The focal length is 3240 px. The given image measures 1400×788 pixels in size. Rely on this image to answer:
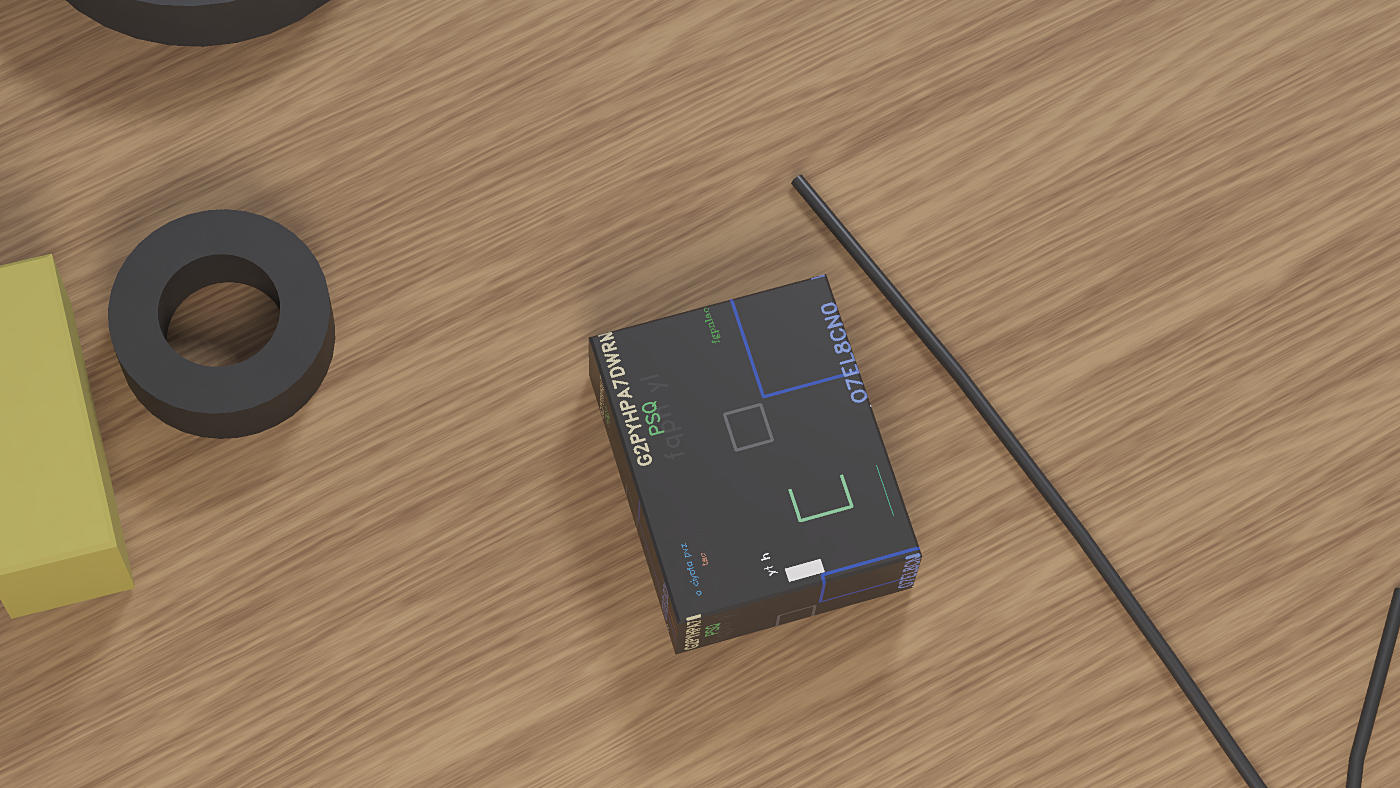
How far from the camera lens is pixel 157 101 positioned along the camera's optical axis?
89.2 centimetres

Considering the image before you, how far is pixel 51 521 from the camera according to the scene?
0.808 metres

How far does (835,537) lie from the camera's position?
822 mm

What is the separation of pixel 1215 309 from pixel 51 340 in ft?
1.018

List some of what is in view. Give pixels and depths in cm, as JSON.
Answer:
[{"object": "box", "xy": [752, 463], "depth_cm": 82.9}]

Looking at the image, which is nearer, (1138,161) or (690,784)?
(690,784)

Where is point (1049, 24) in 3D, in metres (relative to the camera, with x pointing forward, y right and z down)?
(0.909, 0.098, -0.104)

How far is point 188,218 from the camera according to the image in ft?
2.817

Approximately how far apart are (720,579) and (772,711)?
0.041m

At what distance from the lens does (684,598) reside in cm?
81.5

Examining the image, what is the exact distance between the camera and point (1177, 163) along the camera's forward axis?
89.4cm

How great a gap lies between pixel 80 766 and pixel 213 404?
3.88 inches

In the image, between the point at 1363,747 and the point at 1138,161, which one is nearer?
the point at 1363,747

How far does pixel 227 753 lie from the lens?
826mm

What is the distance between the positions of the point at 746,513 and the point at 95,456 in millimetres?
165

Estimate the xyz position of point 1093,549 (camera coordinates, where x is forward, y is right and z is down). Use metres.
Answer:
(0.849, 0.103, 0.041)

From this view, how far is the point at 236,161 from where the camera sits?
34.87 inches
